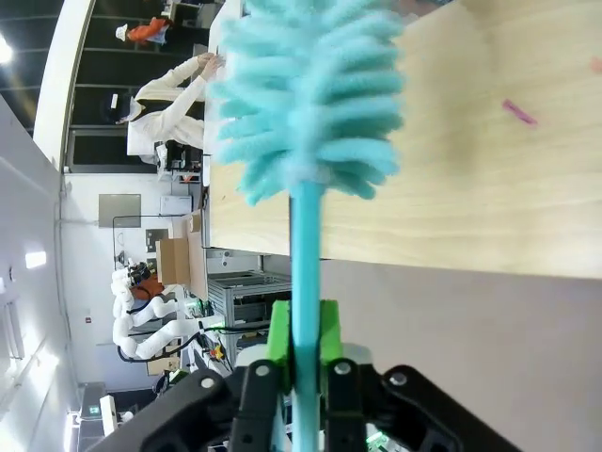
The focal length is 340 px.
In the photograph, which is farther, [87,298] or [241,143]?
[87,298]

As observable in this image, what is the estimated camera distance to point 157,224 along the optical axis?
6.11 metres

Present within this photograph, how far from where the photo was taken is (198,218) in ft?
7.05

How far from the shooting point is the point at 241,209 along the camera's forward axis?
55.3 centimetres

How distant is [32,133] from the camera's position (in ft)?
14.68

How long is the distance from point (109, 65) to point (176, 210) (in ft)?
10.63

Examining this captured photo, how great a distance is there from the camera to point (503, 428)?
46.7 centimetres

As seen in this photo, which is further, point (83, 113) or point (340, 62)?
point (83, 113)

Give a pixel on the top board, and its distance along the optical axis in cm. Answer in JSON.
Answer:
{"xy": [470, 178], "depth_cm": 20.1}

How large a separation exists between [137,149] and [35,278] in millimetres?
2395

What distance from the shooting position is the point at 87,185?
215.83 inches

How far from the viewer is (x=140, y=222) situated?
19.560 ft

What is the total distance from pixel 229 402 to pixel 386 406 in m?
0.05

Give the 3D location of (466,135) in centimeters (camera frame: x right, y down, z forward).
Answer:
(10.9, -6.4, 20.1)

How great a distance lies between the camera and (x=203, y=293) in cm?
214.9

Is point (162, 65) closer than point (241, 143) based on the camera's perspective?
No

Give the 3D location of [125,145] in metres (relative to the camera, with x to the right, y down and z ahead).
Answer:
(-3.416, -1.684, 5.876)

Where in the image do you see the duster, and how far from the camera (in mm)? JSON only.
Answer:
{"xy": [307, 93], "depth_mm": 110}

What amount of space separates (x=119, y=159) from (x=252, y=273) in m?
4.26
